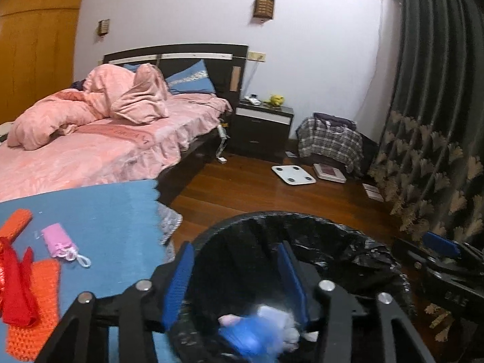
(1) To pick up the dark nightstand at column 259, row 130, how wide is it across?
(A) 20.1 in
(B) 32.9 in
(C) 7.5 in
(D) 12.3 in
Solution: A
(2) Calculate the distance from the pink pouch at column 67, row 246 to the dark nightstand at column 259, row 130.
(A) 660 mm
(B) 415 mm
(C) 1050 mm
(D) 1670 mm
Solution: D
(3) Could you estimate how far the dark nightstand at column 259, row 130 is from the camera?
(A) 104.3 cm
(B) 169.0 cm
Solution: B
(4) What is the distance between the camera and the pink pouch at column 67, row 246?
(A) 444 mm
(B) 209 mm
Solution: B
